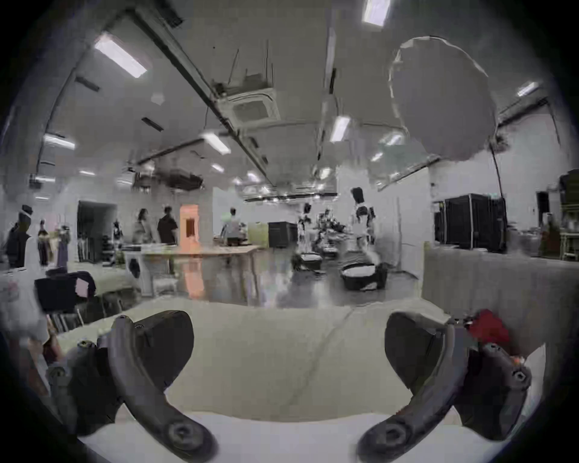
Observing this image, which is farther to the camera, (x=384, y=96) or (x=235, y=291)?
(x=384, y=96)

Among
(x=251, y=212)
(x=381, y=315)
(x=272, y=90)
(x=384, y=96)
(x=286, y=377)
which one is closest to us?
(x=286, y=377)

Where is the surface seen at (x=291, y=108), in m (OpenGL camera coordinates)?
(0.077, 4.056, -4.667)

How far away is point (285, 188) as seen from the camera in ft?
27.417

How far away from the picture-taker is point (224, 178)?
8.243m

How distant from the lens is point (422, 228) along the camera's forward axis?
218.0 cm

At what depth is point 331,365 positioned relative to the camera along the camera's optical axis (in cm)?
48.1

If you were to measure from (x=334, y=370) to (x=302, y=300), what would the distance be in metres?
1.850

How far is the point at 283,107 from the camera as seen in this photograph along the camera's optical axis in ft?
15.223

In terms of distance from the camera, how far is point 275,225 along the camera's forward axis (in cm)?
814.5

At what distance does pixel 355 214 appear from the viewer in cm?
242.6

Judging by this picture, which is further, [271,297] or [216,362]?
[271,297]

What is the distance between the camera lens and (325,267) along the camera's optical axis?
3997mm

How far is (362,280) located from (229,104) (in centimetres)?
369.0

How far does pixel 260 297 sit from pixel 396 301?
201.5 cm

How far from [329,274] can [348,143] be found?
16.124 feet

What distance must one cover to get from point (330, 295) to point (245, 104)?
11.610 ft

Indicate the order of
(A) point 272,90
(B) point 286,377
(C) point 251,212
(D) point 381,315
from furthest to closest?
(C) point 251,212, (A) point 272,90, (D) point 381,315, (B) point 286,377

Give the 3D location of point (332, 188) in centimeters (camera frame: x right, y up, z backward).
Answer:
(214.8, 213.5, -814.6)

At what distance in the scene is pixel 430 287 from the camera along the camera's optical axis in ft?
2.542

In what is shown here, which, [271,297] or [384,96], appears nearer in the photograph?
[271,297]

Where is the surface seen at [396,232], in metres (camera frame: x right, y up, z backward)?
(2.168, -0.007, -3.042)

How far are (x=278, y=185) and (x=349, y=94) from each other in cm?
538.2
